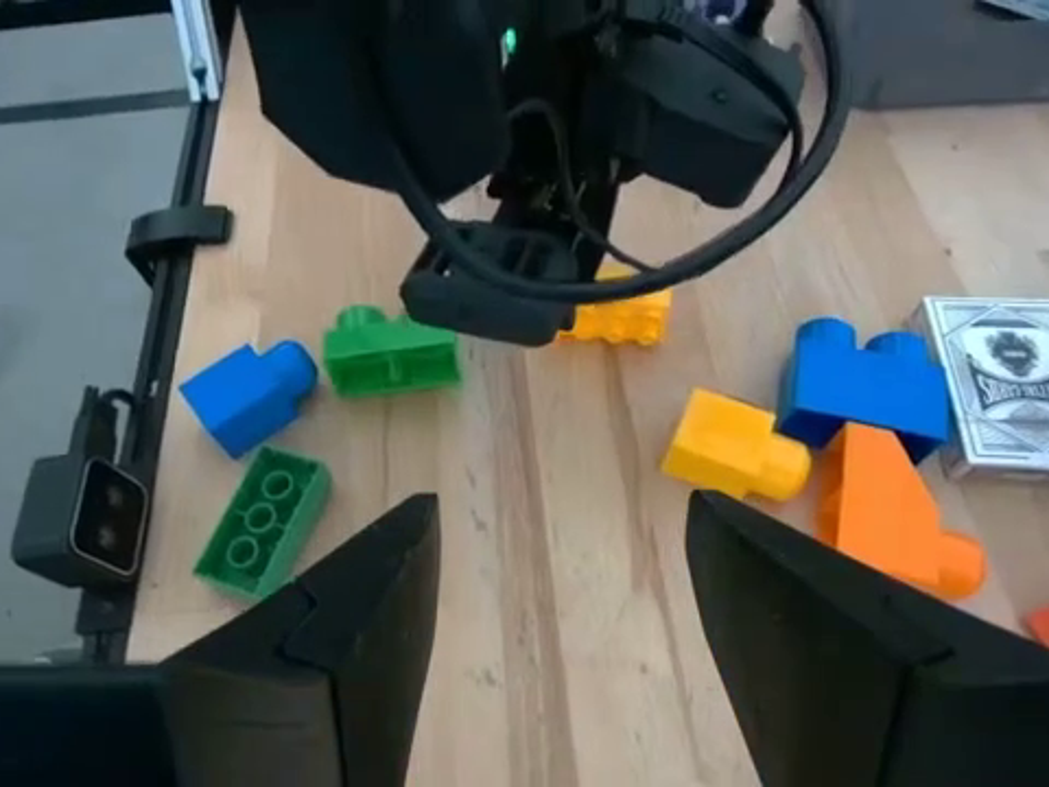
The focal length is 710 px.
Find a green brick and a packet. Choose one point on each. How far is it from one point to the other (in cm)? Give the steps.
Green brick: pixel (392, 348), depth ≈ 33.1 cm
Packet: pixel (1028, 388), depth ≈ 31.5 cm
Offset across the image ≈ 28.9 cm
Depth offset = 33.1 − 31.5 = 1.6 cm
Total distance = √(offset across the image² + depth offset²) = √(28.9² + 1.6²) = 28.9 cm
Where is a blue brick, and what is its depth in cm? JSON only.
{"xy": [248, 392], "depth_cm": 32.5}
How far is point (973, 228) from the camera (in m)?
0.386
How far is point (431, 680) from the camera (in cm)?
28.7
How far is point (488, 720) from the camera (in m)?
0.278
